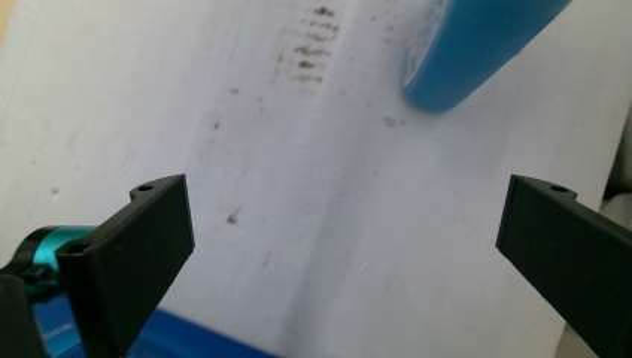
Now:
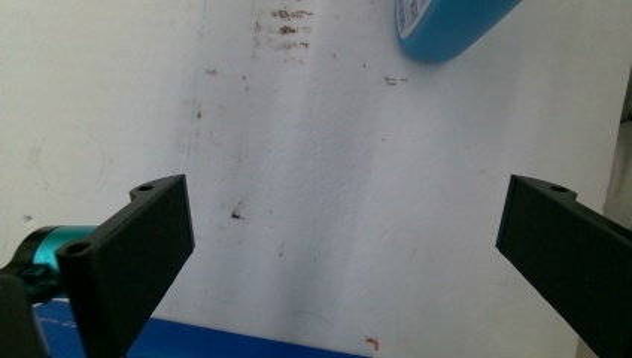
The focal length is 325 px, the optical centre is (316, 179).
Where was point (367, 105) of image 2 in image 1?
[366, 140]
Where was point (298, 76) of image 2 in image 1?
[308, 106]
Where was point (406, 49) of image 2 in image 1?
[407, 96]
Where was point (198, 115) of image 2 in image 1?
[216, 126]
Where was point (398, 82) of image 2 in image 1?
[397, 124]
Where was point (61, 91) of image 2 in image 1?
[106, 89]
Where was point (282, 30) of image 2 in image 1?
[301, 64]
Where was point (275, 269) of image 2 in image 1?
[258, 275]
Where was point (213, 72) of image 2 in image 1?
[235, 91]
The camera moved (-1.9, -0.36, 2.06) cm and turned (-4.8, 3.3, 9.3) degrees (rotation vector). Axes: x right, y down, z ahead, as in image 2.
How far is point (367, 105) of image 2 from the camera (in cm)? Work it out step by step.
Match in image 1: (366, 140)
Lens distortion: small
Without the rotation = (366, 140) rotated by (4.8, -3.3, -9.3) degrees = (338, 106)
Shift in x = 338 - 367 = -29 px
Pixels from centre = 338 - 316 = 22 px
Depth = (focal length * move right - pixels from centre * move ahead) / shift = (325 * (-1.9) - 22 * 2.06) / (-29) = (-617.5 - 45.32) / (-29) = -662.82 / (-29) = 22.9 cm
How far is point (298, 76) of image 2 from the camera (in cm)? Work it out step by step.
Match in image 1: (308, 106)
Lens distortion: small
Without the rotation = (308, 106) rotated by (4.8, -3.3, -9.3) degrees = (275, 80)
Shift in x = 275 - 298 = -23 px
Pixels from centre = 275 - 316 = -41 px
Depth = (focal length * move right - pixels from centre * move ahead) / shift = (325 * (-1.9) - (-41) * 2.06) / (-23) = (-617.5 - (-84.46)) / (-23) = -533.04 / (-23) = 23.2 cm
